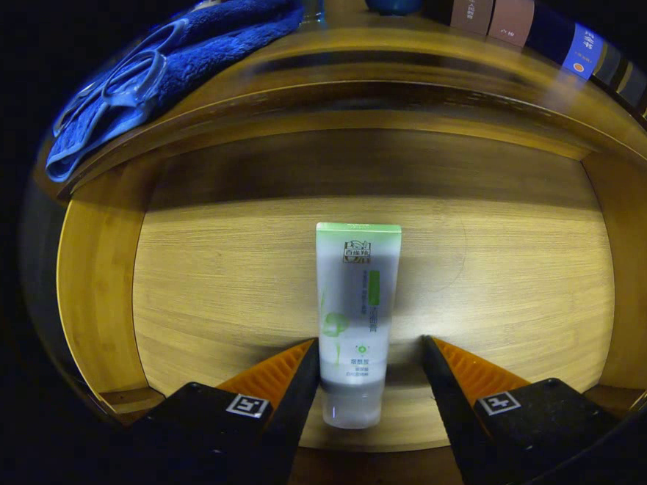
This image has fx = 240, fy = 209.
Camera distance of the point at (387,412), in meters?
0.130

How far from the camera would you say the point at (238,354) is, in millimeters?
156

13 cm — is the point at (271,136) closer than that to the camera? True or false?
false

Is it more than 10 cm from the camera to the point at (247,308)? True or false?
true

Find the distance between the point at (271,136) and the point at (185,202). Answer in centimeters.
9.6

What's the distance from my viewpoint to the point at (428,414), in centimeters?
12.2

